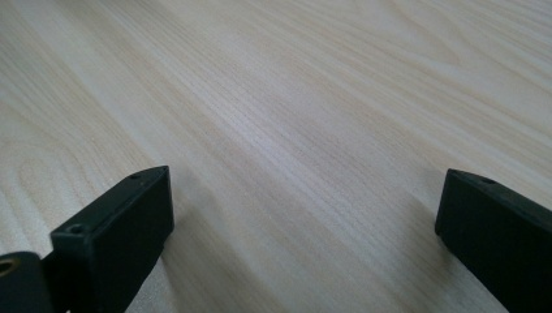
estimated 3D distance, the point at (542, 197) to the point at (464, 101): 1.8 inches
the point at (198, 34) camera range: 5.6 inches
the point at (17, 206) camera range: 4.1 inches
